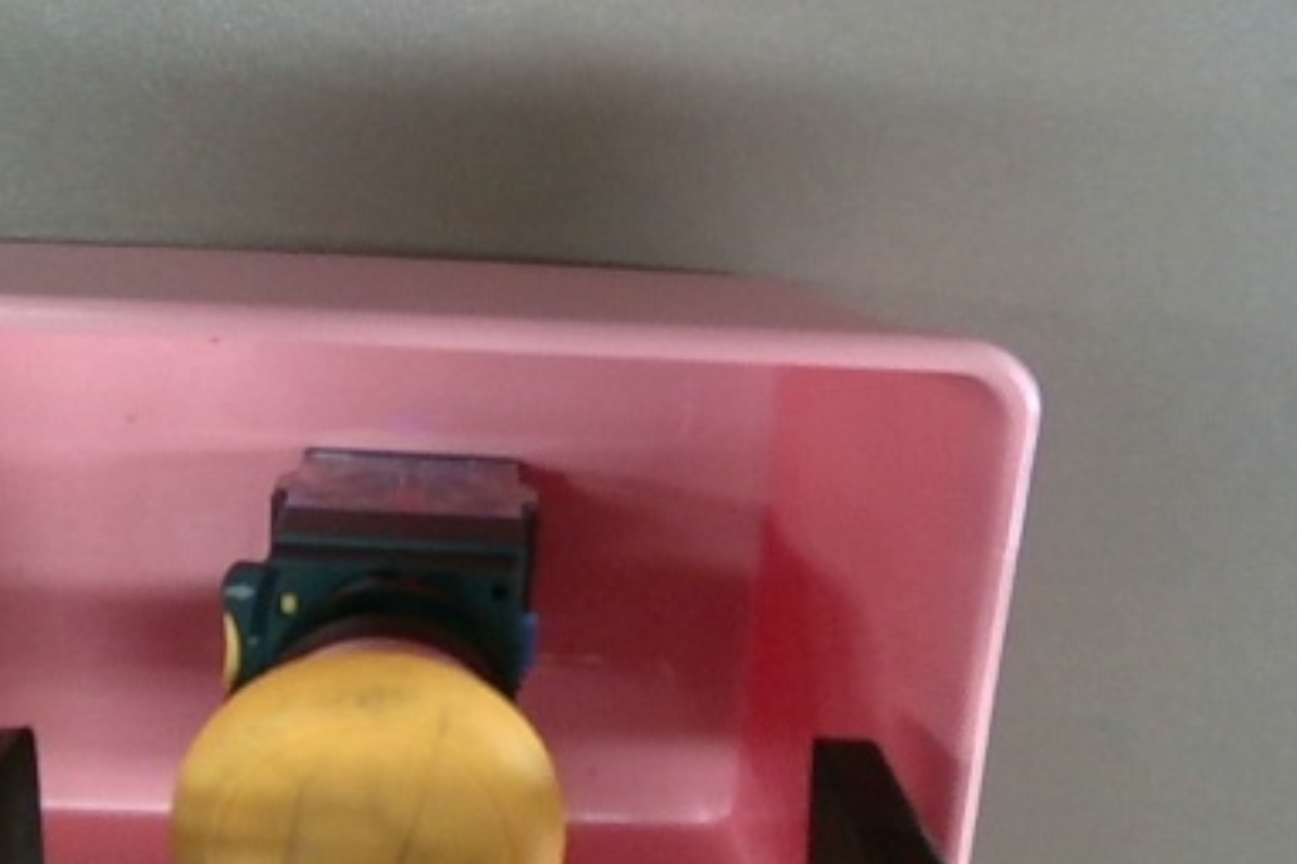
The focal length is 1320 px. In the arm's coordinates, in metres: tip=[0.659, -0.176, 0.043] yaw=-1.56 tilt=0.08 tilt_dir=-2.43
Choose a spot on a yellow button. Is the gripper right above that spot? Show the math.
Yellow button: pixel (370, 838)
Going straight down, the gripper lands at: (437, 770)
Gap right in the image ≈ -0.006 m
Gap up in the image ≈ 0.014 m (measured in the arm's xy plane; from this camera angle, the point appears below the landing spot)
Image right, in the arm's axes = (cos(yaw), sin(yaw)) = (cos(-1.56), sin(-1.56)) = (0.011, -1.000)
Image up, in the arm's axes = (-sin(yaw), cos(yaw)) = (1.000, 0.011)
Move = gap right × image right + gap up × image up = -0.006 × (0.011, -1.000) + 0.014 × (1.000, 0.011) = (0.014, 0.006) m
Target = tip + move = (0.659, -0.176) + (0.014, 0.006) = (0.673, -0.170) m
Distance to move = √(0.014² + 0.006²) = 0.015 m
Lined up (within 0.02 m)? 0.015 < 0.02, so yes
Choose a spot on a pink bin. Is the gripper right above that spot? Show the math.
Pink bin: pixel (279, 303)
Going straight down, the gripper lands at: (437, 770)
Gap right in the image ≈ -0.014 m
Gap up in the image ≈ 0.063 m
Image right, in the arm's axes = (cos(yaw), sin(yaw)) = (cos(-1.56), sin(-1.56)) = (0.011, -1.000)
Image up, in the arm's axes = (-sin(yaw), cos(yaw)) = (1.000, 0.011)
Move = gap right × image right + gap up × image up = -0.014 × (0.011, -1.000) + 0.063 × (1.000, 0.011) = (0.063, 0.015) m
Target = tip + move = (0.659, -0.176) + (0.063, 0.015) = (0.722, -0.161) m
Distance to move = √(0.063² + 0.015²) = 0.065 m
Lined up (within 0.02 m)? 0.065 ≥ 0.02, so no
